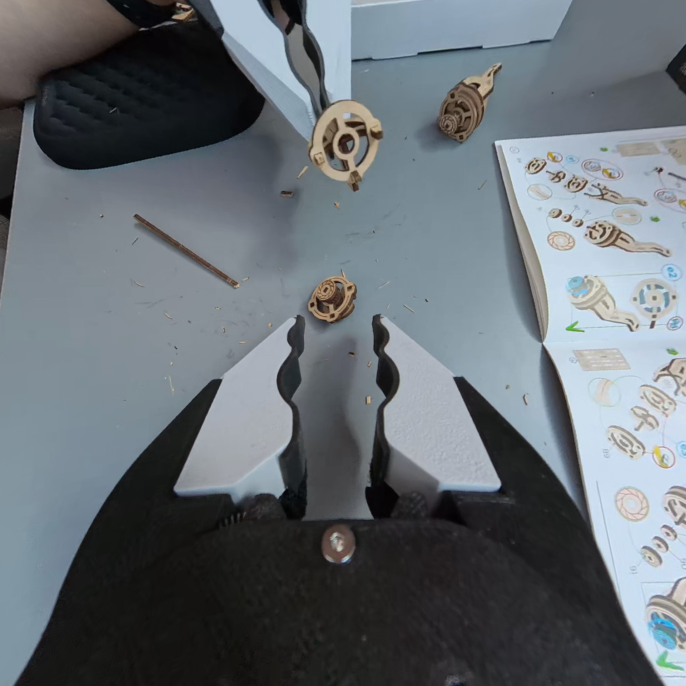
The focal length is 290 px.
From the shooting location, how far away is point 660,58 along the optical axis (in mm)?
222

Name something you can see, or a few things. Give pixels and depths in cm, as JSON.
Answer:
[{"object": "white box", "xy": [445, 33], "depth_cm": 22.9}, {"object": "black cushion", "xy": [148, 100], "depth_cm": 21.9}, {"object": "open instruction booklet", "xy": [608, 297], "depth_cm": 15.7}, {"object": "wooden lever assembly", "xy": [464, 105], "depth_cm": 19.4}, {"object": "thin wooden stick", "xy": [185, 250], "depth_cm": 19.4}]

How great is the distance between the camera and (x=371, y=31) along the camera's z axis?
0.227 meters

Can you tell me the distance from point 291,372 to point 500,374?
0.123 metres

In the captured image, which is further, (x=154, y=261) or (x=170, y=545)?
(x=154, y=261)

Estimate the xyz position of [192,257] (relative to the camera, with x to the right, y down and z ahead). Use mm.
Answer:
(-101, -58, 193)

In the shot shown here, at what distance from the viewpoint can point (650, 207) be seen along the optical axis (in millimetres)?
173

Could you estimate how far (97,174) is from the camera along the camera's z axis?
0.745ft

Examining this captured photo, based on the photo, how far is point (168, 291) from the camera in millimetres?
192

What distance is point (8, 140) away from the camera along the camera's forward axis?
0.391 metres

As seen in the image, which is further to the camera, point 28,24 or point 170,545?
point 28,24

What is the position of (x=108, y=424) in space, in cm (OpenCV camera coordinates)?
(-13.8, 4.8, 16.9)

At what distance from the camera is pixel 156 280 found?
19.5 centimetres

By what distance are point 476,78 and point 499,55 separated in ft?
0.255

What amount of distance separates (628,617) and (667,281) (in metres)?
0.164

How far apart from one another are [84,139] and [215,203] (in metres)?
0.110

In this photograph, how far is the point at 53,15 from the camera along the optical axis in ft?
0.678

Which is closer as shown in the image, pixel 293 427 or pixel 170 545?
pixel 170 545
